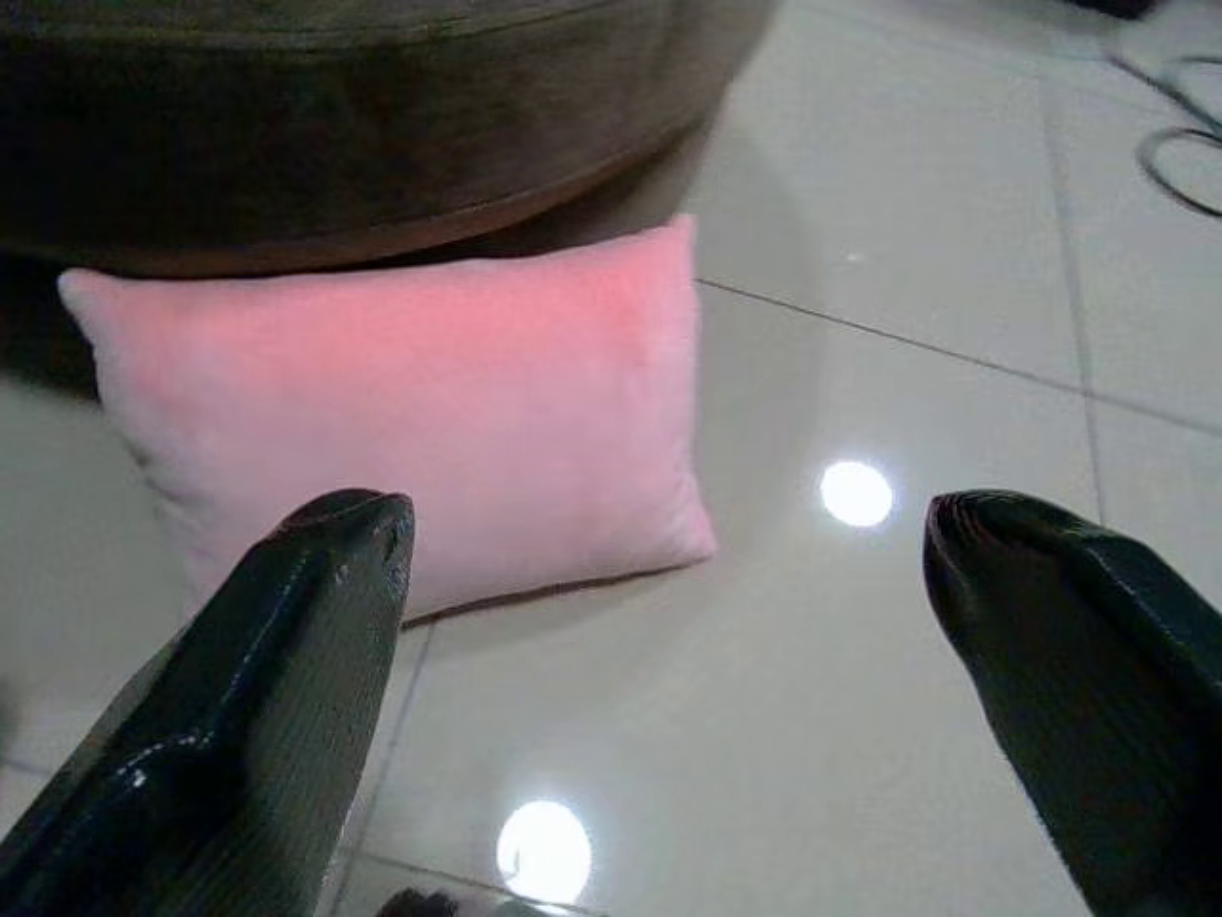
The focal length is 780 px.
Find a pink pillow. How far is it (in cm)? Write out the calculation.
Pixel: (510, 392)
Edges: (135, 452), (692, 404)
Apparent size = sqrt((692 - 135)^2 + (452 - 404)^2) = 559 px
True size: about 34.4 cm
Distance = focal length * true size / apparent size = 780 * 34.4 / 559 = 48.0 cm
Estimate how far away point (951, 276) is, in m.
0.833
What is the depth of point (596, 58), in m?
0.443
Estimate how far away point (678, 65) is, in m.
0.509
